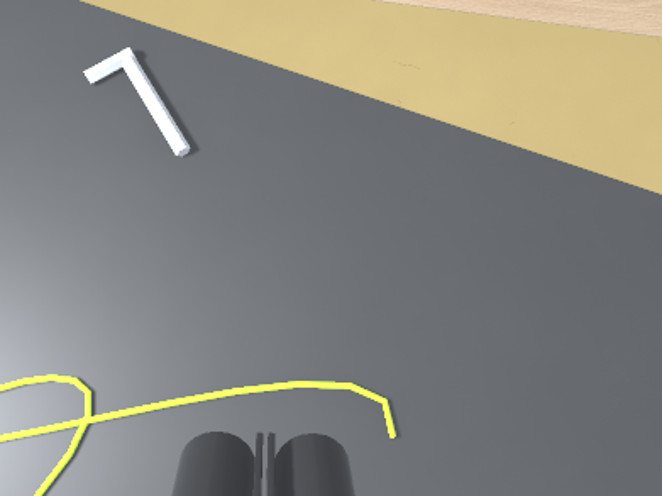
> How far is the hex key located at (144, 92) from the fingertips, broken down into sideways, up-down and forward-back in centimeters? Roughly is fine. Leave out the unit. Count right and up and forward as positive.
[-7, 4, 28]
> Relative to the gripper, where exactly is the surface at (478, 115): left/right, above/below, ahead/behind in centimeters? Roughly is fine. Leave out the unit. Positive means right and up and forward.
[11, 3, 26]
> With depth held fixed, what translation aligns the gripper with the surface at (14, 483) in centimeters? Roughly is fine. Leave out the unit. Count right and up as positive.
[-12, -13]
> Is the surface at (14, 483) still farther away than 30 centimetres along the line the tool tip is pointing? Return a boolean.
false
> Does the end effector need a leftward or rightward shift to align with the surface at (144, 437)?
left
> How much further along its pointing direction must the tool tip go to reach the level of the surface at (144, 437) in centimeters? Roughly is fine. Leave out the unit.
19
